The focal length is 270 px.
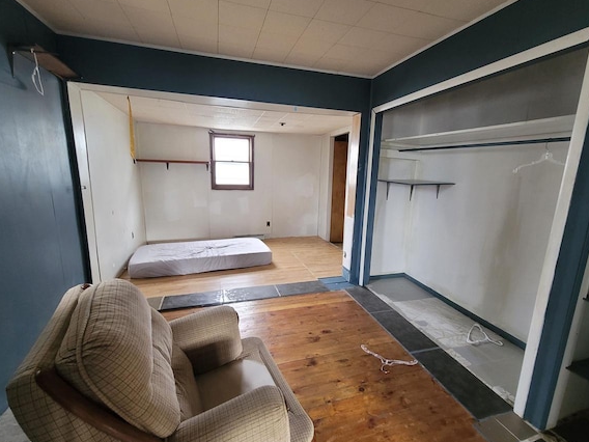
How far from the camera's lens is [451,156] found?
2.96m

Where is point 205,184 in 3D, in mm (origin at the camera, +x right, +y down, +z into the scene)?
(-1757, -730, 5402)

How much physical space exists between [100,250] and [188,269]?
1.08 meters

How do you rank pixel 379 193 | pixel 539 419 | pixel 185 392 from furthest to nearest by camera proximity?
pixel 379 193 > pixel 539 419 > pixel 185 392

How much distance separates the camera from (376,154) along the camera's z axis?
3059 mm

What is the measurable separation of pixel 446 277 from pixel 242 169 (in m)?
4.23

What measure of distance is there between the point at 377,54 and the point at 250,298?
274 centimetres

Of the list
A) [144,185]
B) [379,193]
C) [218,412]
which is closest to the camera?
[218,412]

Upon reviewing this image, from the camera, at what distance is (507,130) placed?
2.22 metres

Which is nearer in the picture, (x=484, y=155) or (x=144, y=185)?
(x=484, y=155)

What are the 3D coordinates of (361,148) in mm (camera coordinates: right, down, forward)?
(805, -858, 3166)

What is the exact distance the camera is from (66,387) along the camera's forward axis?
0.74m

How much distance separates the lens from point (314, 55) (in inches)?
97.5

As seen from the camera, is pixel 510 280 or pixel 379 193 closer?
pixel 510 280

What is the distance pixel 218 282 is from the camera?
348 centimetres

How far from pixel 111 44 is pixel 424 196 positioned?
3608mm

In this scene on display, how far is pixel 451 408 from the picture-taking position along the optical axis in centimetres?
159

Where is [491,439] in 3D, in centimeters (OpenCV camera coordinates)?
(107, 119, 140)

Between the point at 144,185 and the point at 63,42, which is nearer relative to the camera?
the point at 63,42

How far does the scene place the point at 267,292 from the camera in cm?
316

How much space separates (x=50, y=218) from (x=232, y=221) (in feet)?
11.9

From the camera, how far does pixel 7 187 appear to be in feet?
5.47

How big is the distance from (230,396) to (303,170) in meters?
5.07
